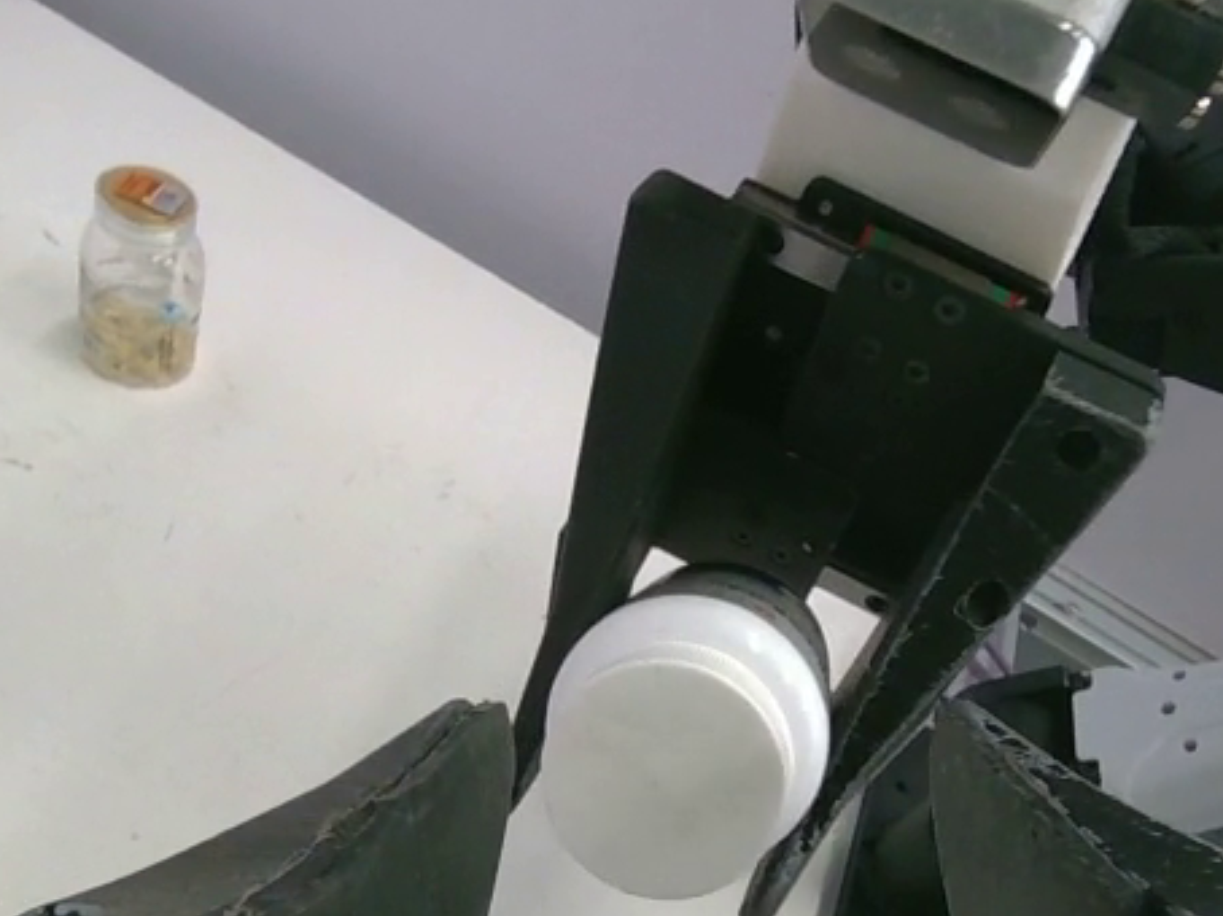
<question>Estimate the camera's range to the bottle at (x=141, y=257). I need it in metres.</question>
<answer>0.45 metres</answer>
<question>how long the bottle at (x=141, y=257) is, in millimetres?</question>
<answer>100 millimetres</answer>
